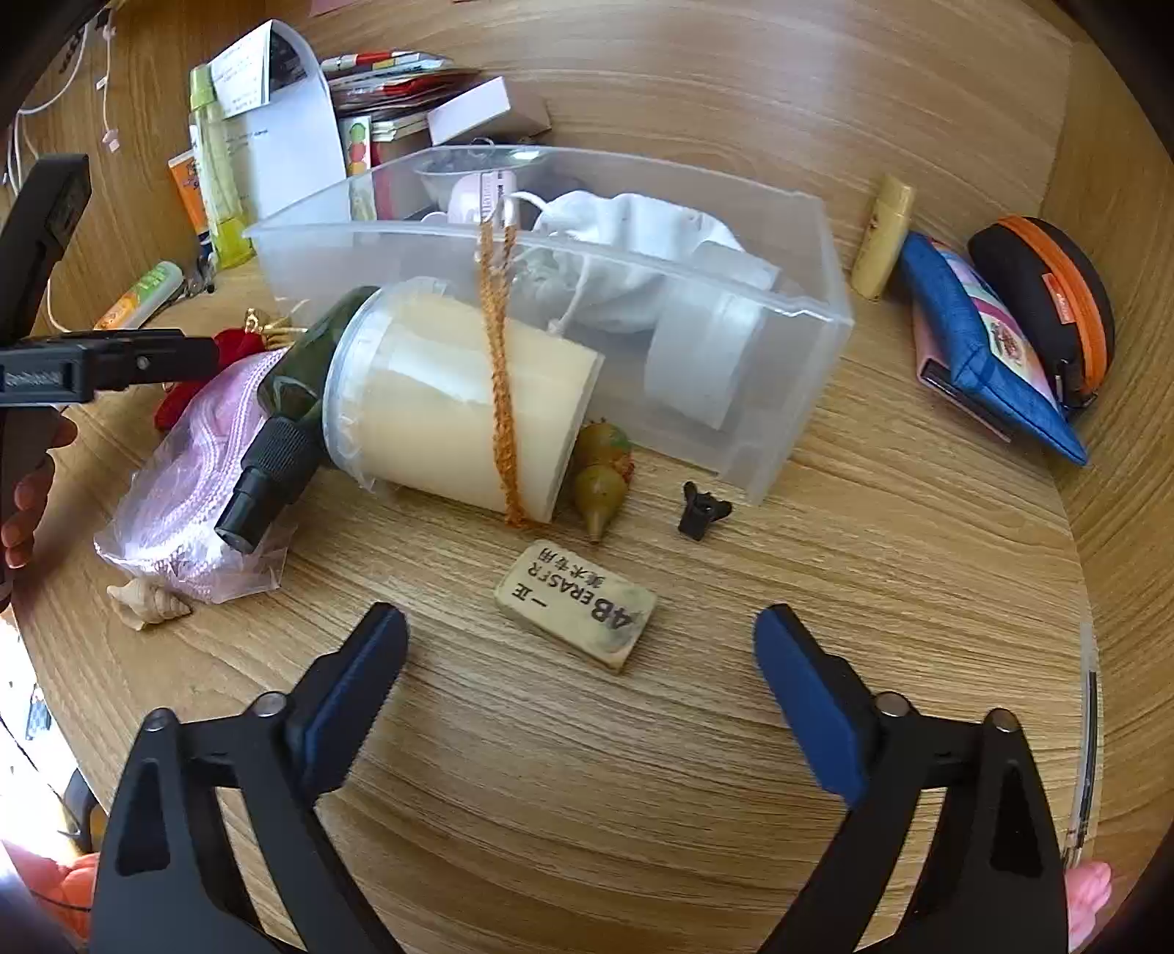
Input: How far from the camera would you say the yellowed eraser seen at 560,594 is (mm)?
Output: 118mm.
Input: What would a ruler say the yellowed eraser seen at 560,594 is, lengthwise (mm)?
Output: 39mm.
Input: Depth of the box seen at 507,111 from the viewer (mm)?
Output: 236mm.
